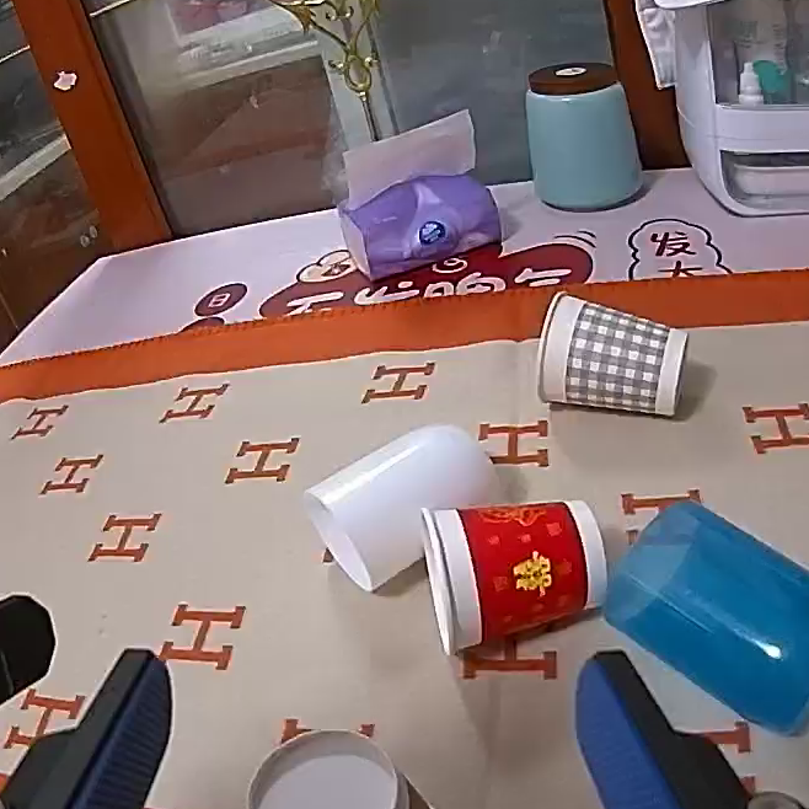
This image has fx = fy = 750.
please estimate depth for the blue plastic cup at pixel <714, 603>
A: 282 millimeters B: 529 millimeters
Answer:
A
Let's figure out how wide the red cup at pixel <509, 569> is.
A: 94 millimeters B: 254 millimeters C: 57 millimeters D: 154 millimeters
Answer:
C
which is deeper the red cup at pixel <509, 569> or the white cup at pixel <367, 508>
A: the white cup B: the red cup
Answer:
A
What is the true 3D distance from the blue plastic cup at pixel <714, 603> to the white cup at pixel <367, 508>?
A: 795 millimeters B: 175 millimeters C: 373 millimeters
Answer:
B
